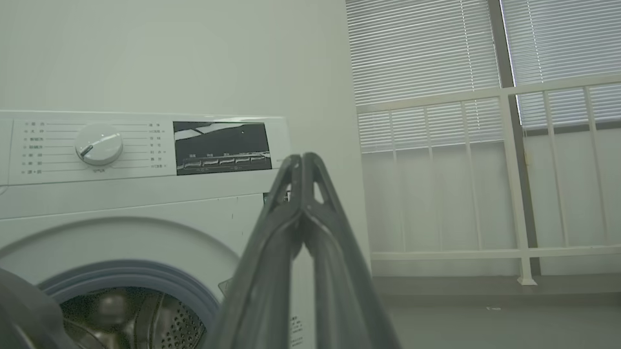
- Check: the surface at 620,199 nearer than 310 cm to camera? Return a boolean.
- True
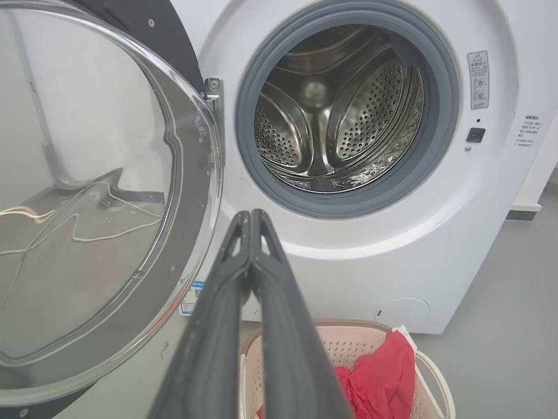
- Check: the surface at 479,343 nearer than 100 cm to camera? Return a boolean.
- True
